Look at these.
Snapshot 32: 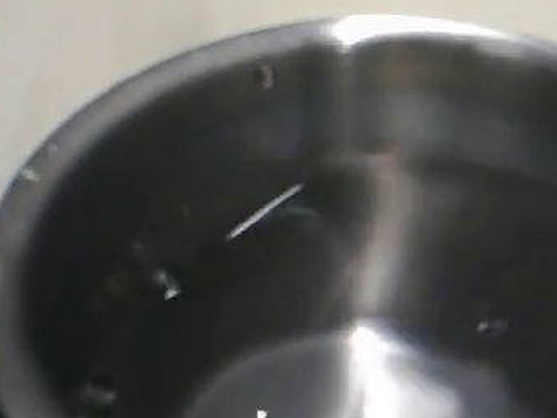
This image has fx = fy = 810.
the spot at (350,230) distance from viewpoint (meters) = 0.12
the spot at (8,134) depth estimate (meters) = 0.35
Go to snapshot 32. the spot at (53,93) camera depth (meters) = 0.37
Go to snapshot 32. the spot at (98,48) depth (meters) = 0.40
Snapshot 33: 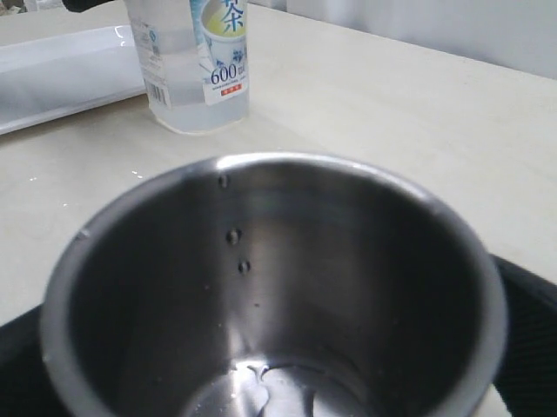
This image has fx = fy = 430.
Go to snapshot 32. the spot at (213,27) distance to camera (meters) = 0.42
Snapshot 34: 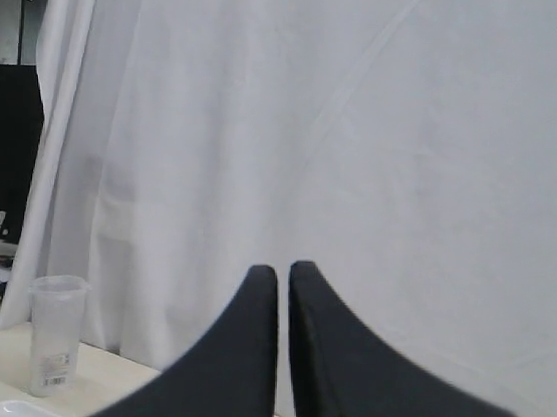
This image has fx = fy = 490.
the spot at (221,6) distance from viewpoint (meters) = 0.83
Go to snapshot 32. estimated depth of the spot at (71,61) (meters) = 0.39
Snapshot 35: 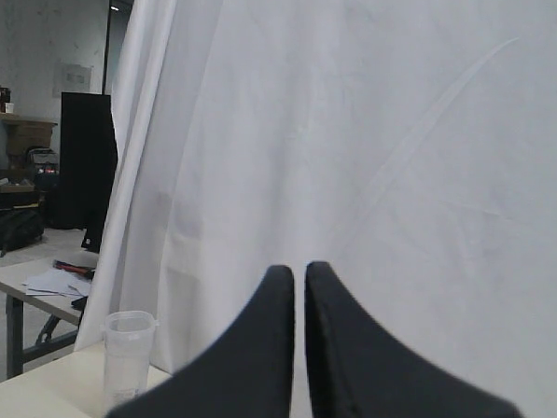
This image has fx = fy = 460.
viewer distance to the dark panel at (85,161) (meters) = 1.27
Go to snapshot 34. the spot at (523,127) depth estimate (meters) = 0.68
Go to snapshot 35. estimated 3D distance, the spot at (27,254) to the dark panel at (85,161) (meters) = 2.59
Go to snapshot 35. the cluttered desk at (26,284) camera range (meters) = 1.26
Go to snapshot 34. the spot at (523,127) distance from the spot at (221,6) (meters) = 0.51
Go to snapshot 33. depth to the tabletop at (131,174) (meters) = 0.25
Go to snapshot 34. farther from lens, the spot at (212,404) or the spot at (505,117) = spot at (505,117)
